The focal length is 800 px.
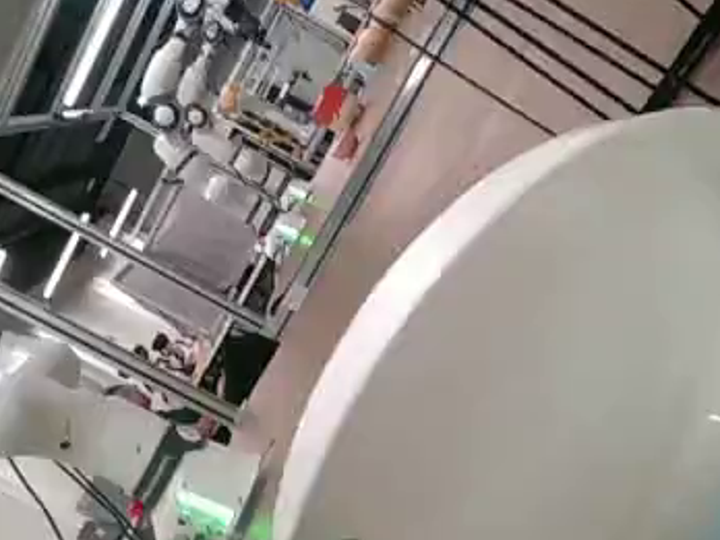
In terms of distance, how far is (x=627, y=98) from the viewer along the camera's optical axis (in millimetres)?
555

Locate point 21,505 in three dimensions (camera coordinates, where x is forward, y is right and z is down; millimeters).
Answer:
(5731, -2520, 1755)

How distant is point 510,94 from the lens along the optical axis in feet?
2.979

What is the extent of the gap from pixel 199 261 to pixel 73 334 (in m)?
4.809

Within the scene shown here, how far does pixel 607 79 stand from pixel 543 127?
9.5 centimetres

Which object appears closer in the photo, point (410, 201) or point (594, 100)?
point (594, 100)

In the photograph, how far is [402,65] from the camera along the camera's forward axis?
2.409 m

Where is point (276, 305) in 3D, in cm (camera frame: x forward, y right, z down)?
(246.3, -26.0, 11.1)

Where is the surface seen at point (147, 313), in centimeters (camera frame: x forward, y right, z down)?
(666.6, -178.6, 37.1)

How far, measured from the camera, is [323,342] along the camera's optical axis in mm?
1230

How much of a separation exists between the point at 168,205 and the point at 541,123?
19.002ft

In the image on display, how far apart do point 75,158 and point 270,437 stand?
5.141 metres

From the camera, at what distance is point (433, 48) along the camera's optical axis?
2.132 m

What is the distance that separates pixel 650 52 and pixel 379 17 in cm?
23.7

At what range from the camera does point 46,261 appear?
641.9cm

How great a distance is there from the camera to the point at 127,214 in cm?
605.9

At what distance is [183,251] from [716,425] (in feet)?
20.956

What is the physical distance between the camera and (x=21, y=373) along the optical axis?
101.0 centimetres

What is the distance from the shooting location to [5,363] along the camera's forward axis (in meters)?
1.037
